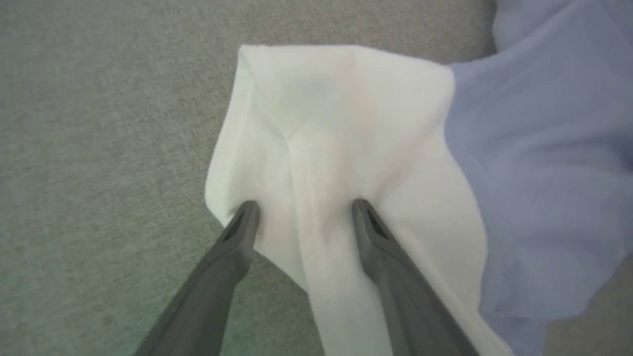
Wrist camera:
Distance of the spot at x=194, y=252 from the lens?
~94 millimetres

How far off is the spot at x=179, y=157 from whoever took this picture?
~103 millimetres

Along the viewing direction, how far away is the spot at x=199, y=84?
~116 millimetres

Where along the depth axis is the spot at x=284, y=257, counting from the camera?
~97 millimetres

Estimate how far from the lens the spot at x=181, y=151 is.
~104 millimetres

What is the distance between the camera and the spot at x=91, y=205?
~94 millimetres

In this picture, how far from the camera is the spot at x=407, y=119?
~108 millimetres

